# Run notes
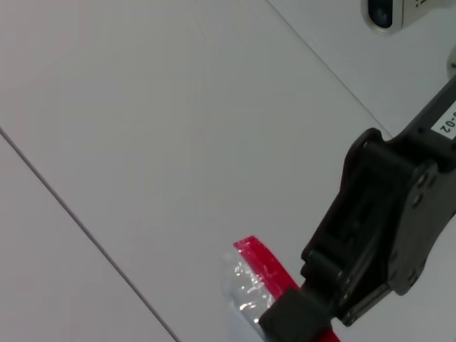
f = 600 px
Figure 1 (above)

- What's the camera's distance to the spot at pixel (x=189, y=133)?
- 549 mm
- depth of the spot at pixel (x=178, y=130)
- 545 mm
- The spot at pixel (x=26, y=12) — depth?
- 523 mm
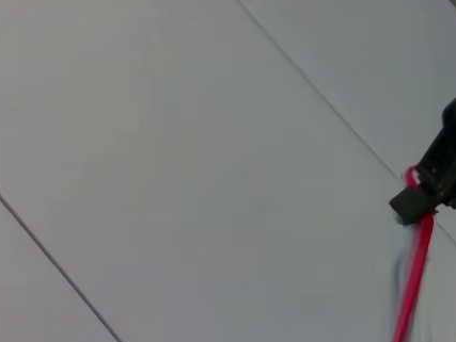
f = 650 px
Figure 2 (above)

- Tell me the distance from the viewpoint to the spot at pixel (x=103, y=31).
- 579 mm
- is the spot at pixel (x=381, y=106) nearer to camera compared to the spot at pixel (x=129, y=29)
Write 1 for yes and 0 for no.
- 0
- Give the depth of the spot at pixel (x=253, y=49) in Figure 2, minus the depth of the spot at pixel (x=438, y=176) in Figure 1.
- 449 mm
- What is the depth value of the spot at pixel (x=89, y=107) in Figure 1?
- 513 mm
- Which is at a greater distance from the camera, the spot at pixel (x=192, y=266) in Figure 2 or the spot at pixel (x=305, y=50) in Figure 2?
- the spot at pixel (x=305, y=50) in Figure 2
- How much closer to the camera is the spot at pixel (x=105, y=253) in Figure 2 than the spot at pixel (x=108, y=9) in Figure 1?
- 78 mm
